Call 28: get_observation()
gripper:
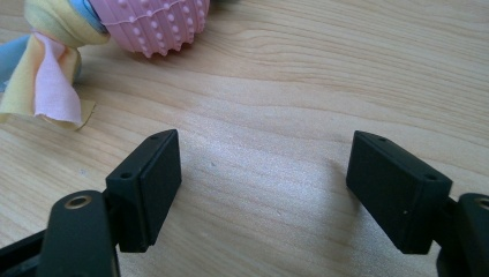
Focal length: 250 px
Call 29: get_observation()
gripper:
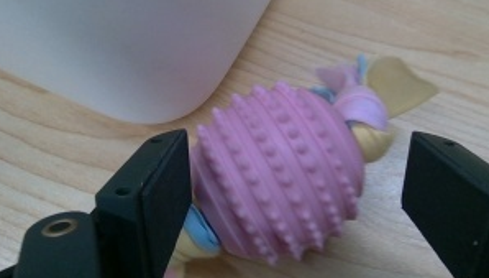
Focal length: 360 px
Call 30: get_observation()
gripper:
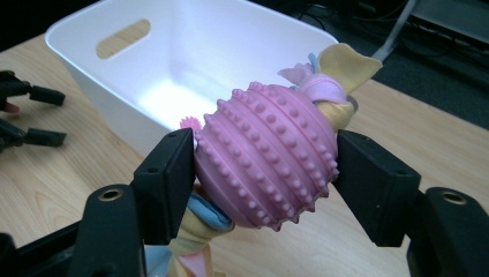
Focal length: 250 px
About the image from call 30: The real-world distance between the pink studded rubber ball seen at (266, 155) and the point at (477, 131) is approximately 45 cm.
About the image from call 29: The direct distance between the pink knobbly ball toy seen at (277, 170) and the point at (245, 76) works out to 9 cm.
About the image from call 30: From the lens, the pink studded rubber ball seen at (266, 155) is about 8 cm away.
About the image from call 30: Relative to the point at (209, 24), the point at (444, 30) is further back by 121 cm.
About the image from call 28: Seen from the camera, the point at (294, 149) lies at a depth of 11 cm.
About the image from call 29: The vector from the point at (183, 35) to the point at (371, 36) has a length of 10 cm.
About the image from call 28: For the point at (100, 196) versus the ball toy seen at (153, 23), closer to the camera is the point at (100, 196).
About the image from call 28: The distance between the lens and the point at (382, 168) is 7 cm.
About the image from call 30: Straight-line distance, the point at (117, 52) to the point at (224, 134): 47 cm.
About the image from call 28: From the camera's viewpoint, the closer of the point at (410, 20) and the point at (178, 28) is the point at (178, 28).
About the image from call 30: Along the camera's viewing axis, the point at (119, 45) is 47 cm out.
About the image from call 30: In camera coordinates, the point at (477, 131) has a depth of 37 cm.
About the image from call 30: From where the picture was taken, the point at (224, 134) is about 9 cm away.
